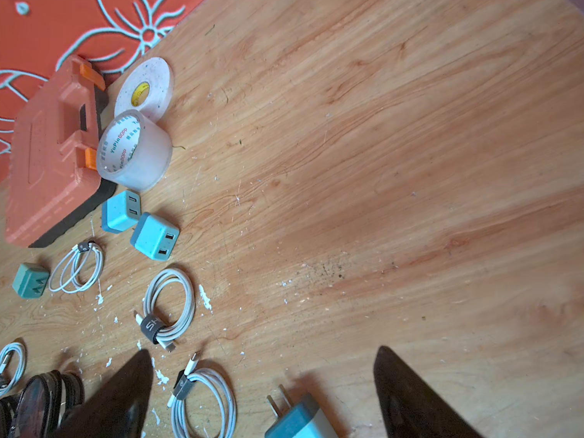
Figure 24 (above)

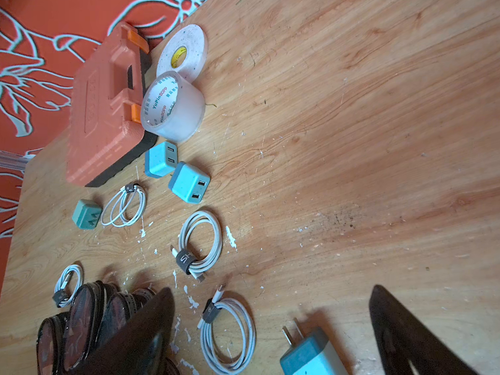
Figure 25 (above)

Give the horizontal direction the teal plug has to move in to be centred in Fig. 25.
right
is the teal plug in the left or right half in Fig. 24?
left
